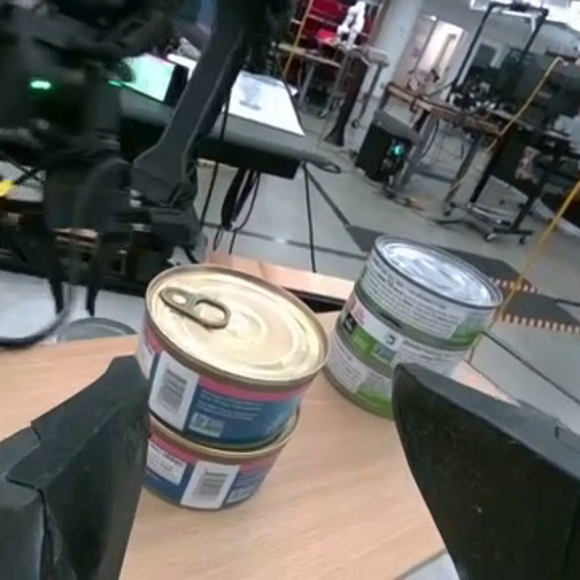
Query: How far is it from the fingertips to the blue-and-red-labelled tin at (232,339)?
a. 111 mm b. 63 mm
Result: a. 111 mm
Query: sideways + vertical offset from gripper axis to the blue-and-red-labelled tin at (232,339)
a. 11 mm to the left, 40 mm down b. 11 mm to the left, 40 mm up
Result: a. 11 mm to the left, 40 mm down
